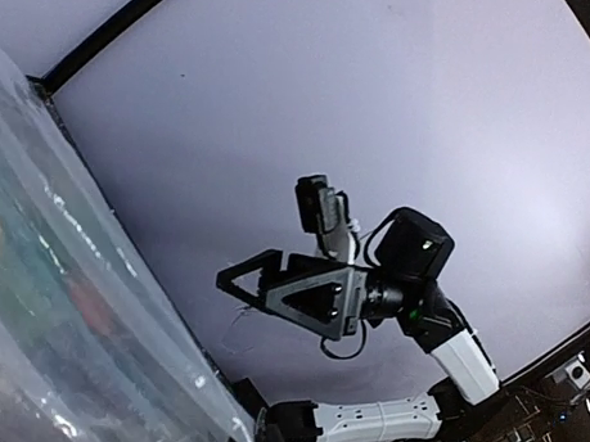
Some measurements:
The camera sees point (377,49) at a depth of 29 inches.
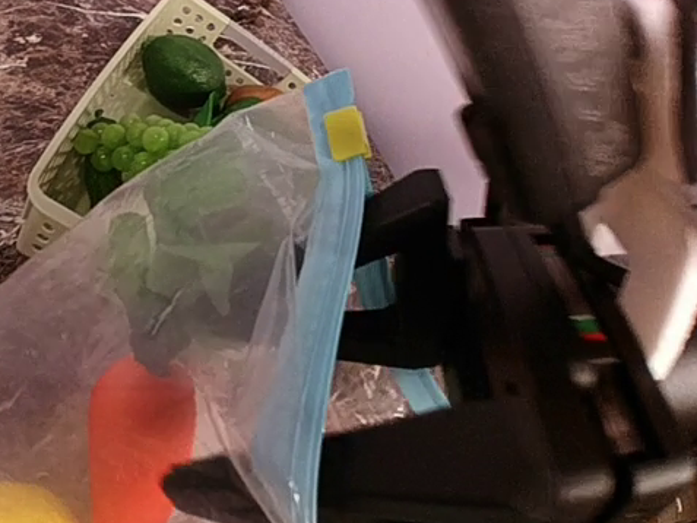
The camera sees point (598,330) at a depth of 4 inches.
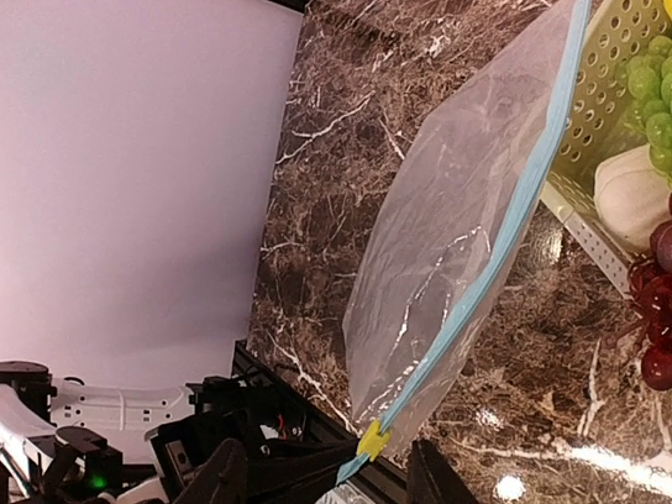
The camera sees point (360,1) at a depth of 23 inches.
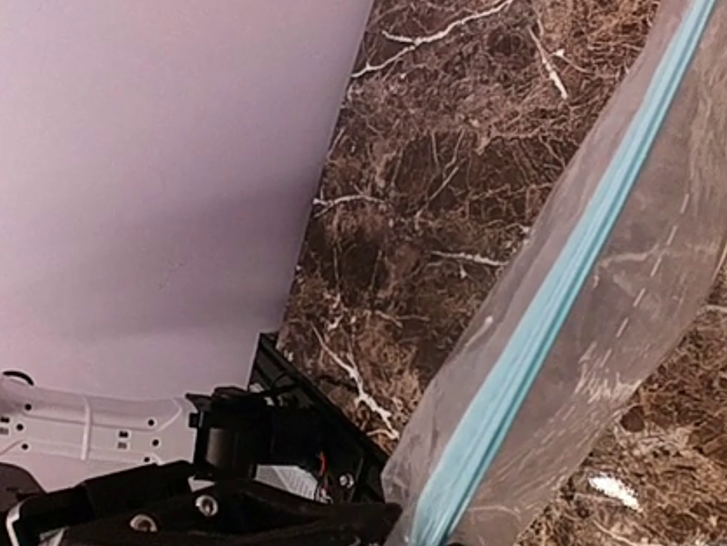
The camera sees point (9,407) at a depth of 17 inches.
